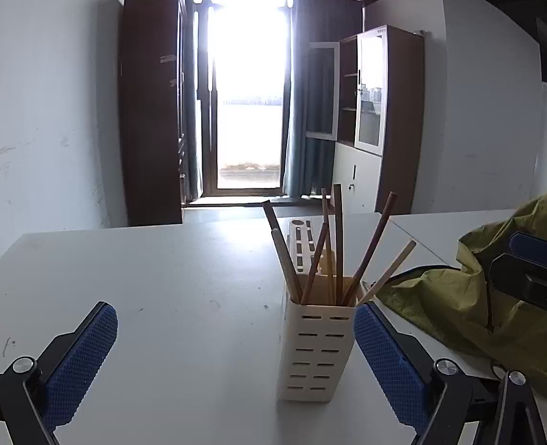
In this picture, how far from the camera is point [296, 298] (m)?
approx. 0.274m
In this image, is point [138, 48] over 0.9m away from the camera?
yes
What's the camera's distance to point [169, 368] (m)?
approx. 0.362m
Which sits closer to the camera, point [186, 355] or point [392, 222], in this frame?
point [186, 355]
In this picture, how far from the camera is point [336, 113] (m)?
approx. 2.809m
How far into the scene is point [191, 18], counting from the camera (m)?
approx. 2.419m
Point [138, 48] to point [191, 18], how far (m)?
approx. 1.192m
